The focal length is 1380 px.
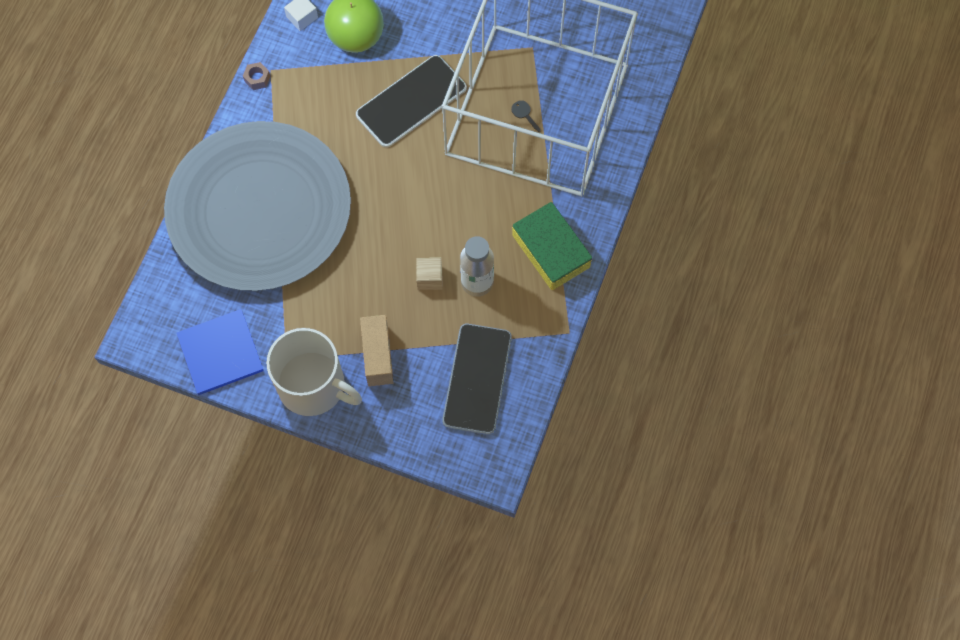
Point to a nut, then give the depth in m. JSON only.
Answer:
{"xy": [253, 70], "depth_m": 1.933}

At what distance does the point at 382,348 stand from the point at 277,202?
272 mm

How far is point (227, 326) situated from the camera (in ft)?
5.911

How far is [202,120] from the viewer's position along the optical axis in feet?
8.668

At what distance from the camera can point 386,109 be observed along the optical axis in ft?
6.272

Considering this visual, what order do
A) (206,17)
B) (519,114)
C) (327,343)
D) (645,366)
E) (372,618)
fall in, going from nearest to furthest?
(327,343), (519,114), (372,618), (645,366), (206,17)

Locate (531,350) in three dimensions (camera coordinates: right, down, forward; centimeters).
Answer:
(6.7, 4.0, 180.0)

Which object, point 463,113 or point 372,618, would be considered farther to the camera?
point 372,618

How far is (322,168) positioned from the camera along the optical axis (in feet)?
6.147

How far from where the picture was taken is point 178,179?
73.29 inches

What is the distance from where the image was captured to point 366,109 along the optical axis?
1.912 m

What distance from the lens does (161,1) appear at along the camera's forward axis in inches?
107.60

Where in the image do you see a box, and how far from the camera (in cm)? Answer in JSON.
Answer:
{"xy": [376, 350], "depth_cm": 175.1}

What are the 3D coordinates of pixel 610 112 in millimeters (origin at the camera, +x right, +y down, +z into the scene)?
(181, -287, 1912)

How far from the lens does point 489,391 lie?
1.771m

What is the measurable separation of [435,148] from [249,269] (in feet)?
1.003

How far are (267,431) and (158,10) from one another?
0.899 meters

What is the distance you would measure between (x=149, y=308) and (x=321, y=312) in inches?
8.95
